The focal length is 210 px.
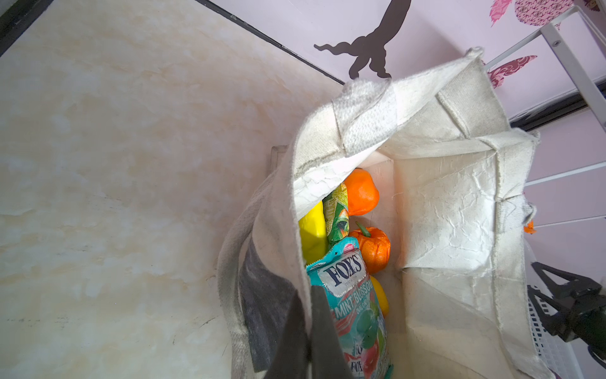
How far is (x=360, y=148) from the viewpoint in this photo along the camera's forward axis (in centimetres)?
14.2

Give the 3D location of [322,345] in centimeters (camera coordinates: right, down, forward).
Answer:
(0.5, 4.5, 6.2)

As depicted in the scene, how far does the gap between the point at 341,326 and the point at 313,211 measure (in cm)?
12.4

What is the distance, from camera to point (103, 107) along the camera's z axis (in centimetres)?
28.5

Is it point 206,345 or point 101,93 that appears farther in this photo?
point 101,93

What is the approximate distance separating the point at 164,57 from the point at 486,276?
0.547 metres

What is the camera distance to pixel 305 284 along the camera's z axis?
0.080m

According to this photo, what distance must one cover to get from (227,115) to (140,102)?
0.122 metres

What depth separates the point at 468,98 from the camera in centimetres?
17.5

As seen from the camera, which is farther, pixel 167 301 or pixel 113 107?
pixel 113 107

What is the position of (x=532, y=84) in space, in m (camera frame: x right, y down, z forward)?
(0.667, -0.265, 0.624)

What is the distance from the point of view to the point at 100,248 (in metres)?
0.238

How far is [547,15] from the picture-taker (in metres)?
0.472

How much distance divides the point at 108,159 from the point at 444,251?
17.31 inches

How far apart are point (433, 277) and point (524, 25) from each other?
60.9 centimetres

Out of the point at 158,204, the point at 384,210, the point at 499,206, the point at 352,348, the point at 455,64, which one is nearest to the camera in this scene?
the point at 455,64

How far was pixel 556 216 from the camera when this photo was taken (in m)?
0.623

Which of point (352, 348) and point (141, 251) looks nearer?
point (352, 348)

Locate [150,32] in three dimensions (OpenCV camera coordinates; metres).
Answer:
(-0.260, -0.231, 0.354)

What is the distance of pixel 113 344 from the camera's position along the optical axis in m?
0.220

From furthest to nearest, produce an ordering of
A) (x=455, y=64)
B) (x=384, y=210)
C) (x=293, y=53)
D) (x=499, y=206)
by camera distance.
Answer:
(x=293, y=53) → (x=384, y=210) → (x=499, y=206) → (x=455, y=64)

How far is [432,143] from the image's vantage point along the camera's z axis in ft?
0.791

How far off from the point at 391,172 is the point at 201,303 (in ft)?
1.041
